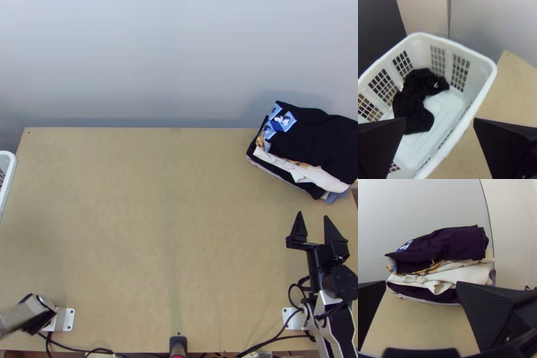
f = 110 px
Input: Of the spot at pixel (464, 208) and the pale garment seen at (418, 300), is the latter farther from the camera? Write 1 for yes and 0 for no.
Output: 0
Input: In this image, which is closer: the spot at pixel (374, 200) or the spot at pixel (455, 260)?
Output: The spot at pixel (455, 260)
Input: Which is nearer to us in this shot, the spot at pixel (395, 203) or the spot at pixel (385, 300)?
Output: The spot at pixel (385, 300)
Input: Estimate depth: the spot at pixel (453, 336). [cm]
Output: 21.8 cm
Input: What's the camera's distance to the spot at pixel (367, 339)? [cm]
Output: 18.7 cm
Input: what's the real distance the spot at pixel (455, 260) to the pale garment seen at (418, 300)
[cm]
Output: 17.7 cm
